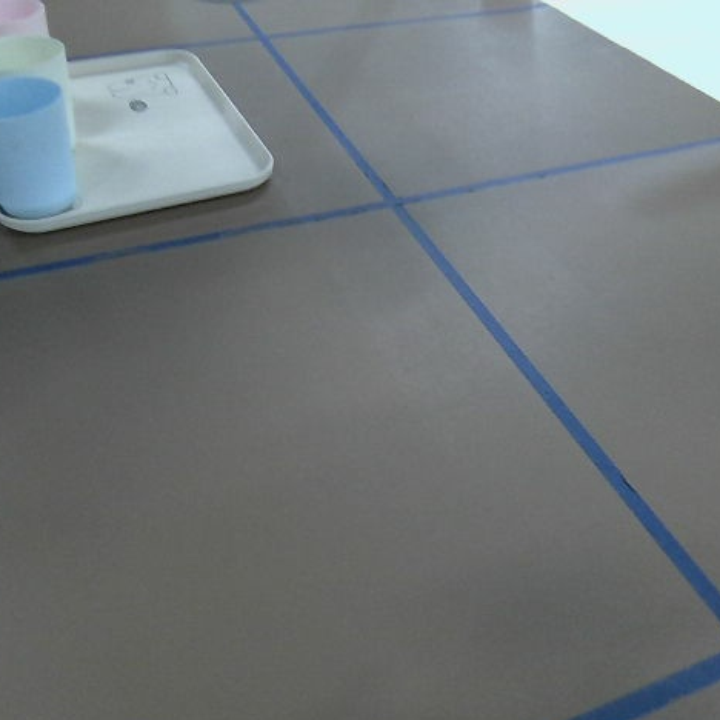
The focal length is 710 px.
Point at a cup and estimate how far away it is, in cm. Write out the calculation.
Pixel: (10, 119)
Opposite edges: (1, 79), (25, 217)
Span in the image = √((25 - 1)² + (217 - 79)²) = 140 px
Real span ≈ 10.0 cm
Depth = focal length × real span / span in the image = 710 × 10.0 / 140 = 50.7 cm
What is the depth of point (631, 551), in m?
0.343
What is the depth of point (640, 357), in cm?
44.6
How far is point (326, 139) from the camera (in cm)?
65.6
